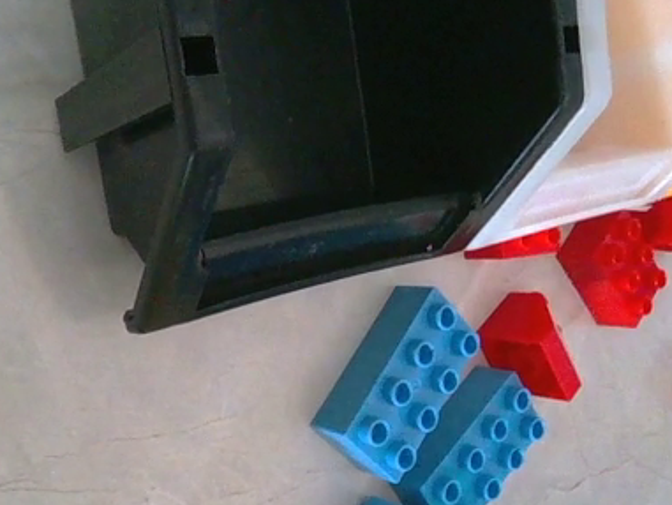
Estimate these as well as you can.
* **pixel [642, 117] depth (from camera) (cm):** 30.5
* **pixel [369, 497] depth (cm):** 24.8
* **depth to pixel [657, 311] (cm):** 37.8
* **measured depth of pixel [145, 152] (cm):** 15.9
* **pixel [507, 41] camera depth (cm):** 20.5
